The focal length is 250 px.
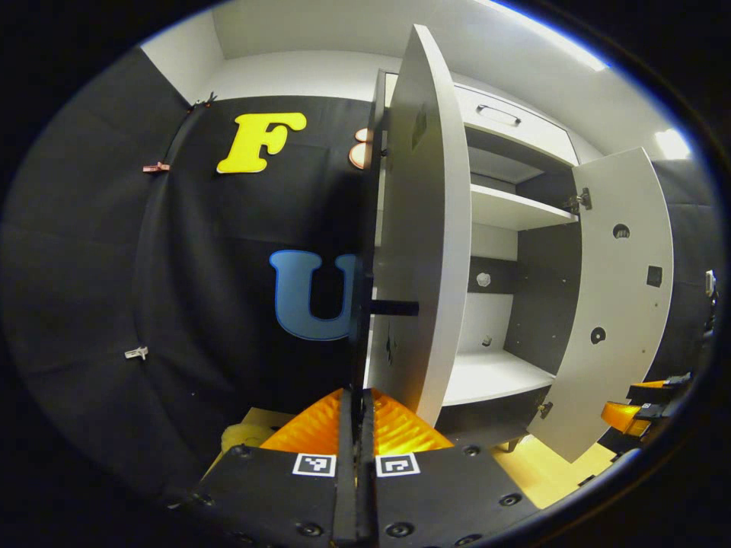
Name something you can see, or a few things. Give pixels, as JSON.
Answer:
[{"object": "dark handle", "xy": [394, 308]}]

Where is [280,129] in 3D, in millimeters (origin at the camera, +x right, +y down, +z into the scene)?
(-290, -579, 673)

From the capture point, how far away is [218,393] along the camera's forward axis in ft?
1.966

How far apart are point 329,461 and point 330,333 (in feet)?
2.328

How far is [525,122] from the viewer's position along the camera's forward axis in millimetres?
360

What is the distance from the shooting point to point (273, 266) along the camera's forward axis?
700 mm

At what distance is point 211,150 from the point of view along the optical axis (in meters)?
0.573

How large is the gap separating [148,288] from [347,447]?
0.749m

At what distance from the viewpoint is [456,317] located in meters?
0.128

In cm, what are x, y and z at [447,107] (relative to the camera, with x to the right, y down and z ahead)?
(5.6, -12.6, 12.0)

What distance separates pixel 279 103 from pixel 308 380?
1.173 meters

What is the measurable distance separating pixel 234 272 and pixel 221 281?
0.052 m

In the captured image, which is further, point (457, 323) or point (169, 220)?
point (169, 220)

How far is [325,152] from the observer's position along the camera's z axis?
0.728 meters

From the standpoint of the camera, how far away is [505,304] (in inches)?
22.21

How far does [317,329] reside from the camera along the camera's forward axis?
29.35 inches

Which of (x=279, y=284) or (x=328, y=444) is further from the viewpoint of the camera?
(x=279, y=284)

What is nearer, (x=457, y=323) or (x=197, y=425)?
(x=457, y=323)
